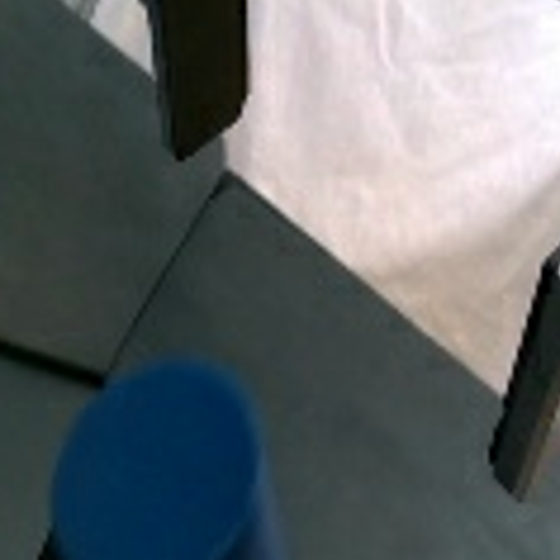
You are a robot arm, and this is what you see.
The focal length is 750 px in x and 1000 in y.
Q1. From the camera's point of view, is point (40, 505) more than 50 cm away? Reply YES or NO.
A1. NO.

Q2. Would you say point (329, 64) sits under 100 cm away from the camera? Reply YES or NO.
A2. YES.

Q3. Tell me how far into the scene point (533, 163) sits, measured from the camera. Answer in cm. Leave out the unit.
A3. 61.8

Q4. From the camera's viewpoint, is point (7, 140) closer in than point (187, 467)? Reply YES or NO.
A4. NO.

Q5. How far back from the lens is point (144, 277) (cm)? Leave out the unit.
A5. 58.7

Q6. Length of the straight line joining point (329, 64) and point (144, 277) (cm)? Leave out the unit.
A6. 29.5

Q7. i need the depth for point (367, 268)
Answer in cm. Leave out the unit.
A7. 67.4

